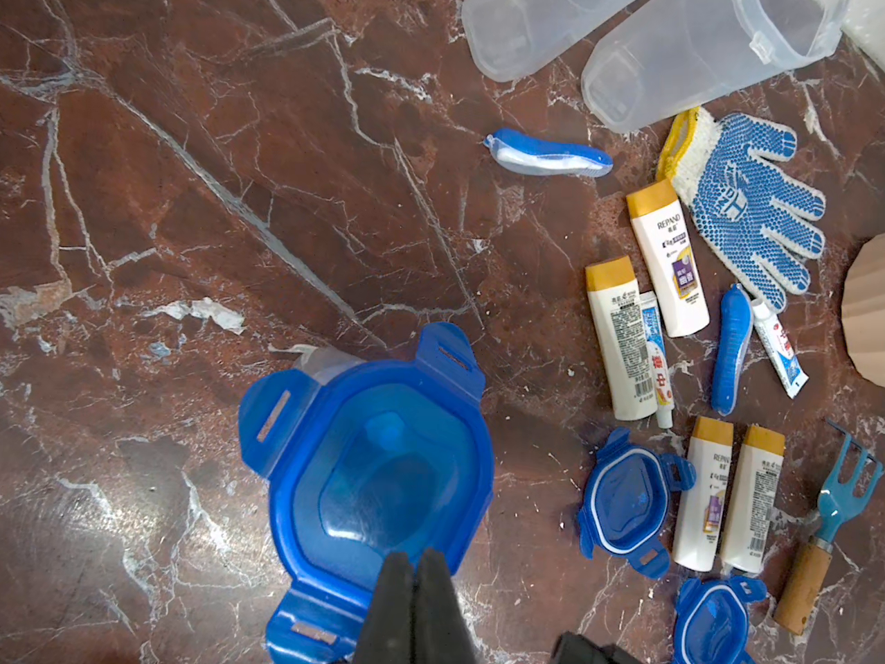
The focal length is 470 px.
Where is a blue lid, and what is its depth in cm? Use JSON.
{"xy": [372, 456], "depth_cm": 16.6}
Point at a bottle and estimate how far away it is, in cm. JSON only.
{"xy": [613, 285], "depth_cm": 35.6}
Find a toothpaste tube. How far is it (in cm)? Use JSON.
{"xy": [770, 332], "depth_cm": 43.1}
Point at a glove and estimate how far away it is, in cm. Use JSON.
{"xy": [751, 207], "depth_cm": 42.9}
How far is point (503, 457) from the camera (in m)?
0.353
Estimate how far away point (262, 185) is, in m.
0.292
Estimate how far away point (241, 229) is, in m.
0.288
